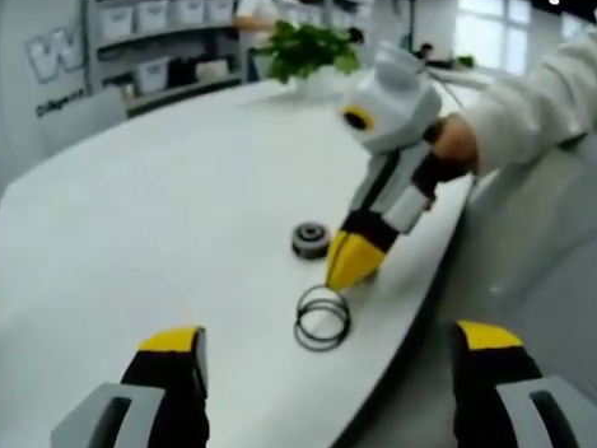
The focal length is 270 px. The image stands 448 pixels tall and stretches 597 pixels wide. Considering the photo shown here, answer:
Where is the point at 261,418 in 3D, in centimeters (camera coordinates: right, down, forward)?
(-3.0, 13.9, 15.7)

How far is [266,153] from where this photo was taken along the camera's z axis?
51.2 centimetres

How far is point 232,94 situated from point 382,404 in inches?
48.20

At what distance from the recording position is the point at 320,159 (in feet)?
1.57

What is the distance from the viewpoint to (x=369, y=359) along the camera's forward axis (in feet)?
0.62

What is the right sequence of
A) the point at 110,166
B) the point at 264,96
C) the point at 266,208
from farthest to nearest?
the point at 264,96
the point at 110,166
the point at 266,208

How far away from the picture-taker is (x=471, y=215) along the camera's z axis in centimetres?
31.9

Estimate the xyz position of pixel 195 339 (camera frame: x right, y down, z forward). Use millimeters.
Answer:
(-43, 47, 98)

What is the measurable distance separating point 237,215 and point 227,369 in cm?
20.9

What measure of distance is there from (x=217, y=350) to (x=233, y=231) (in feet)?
0.52

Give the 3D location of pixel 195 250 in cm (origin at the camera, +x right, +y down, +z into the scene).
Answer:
(-12.1, 3.2, 30.1)

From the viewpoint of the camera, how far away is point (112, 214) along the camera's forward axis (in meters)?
0.37

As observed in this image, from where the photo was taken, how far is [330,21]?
2754 millimetres

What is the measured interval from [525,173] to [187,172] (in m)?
0.53

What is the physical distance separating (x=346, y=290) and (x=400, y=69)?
198 millimetres

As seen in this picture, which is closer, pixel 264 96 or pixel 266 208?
pixel 266 208

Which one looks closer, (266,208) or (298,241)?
(298,241)

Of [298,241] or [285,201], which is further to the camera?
[285,201]

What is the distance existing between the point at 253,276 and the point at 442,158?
207 mm

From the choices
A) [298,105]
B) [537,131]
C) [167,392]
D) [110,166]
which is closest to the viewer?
[167,392]

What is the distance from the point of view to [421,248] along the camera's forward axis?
28.3 cm

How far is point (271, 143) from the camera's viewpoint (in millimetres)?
554

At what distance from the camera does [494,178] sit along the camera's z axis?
0.983ft
